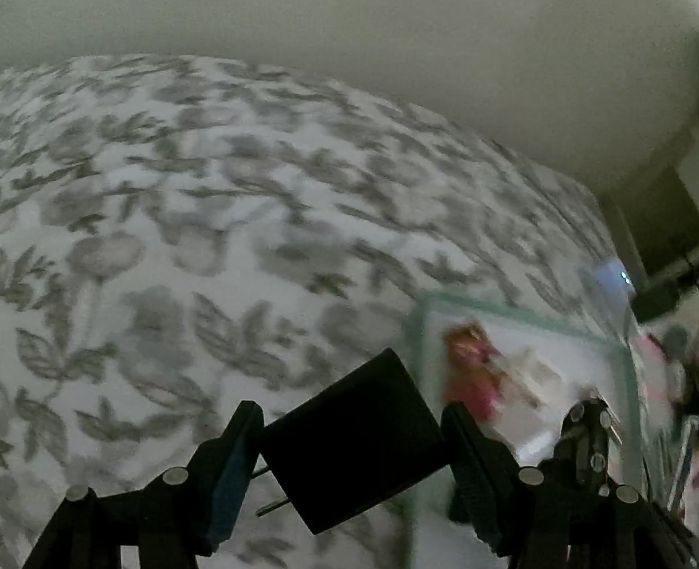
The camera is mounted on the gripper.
spatial distance the floral bed cover at [133, 244] to the black plug adapter at [350, 450] - 9.5 in
spatial distance the point at [227, 118] to the point at [219, 83] - 3.1 in
spatial distance the point at [46, 274] to the point at [548, 45] - 25.6 in
